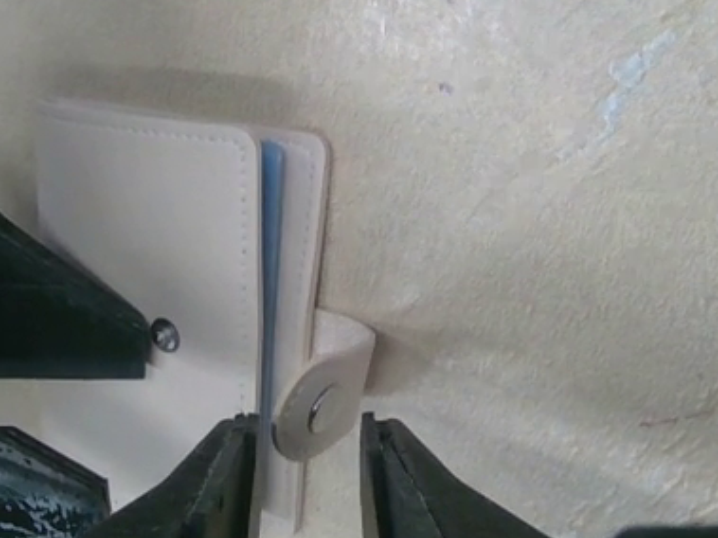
How far does the camera sit from point (x=105, y=328)?
a: 18.9 centimeters
b: 9.2 centimeters
Answer: a
How much further from the lens than point (x=211, y=497) is point (x=552, y=292)?
a: 3.8 centimeters
b: 2.1 centimeters
c: 7.0 centimeters
d: 1.1 centimeters
Answer: c
How far is point (x=105, y=328) away from point (x=552, y=292)?
a: 15.3 centimeters
b: 10.1 centimeters
Answer: b
If I'm looking through this camera, how far away is point (x=103, y=351)?
a: 4.4 centimeters
b: 9.2 centimeters
c: 2.1 centimeters
d: 19.2 centimeters
Answer: d
Checking: how far is point (x=167, y=451) from my camera right now?
a: 41.5 centimeters
b: 22.0 centimeters
Answer: b
Depth of point (x=546, y=175) from the viewer?
a: 16.7 centimeters
b: 9.3 centimeters
c: 5.2 centimeters
d: 29.7 centimeters
Answer: a
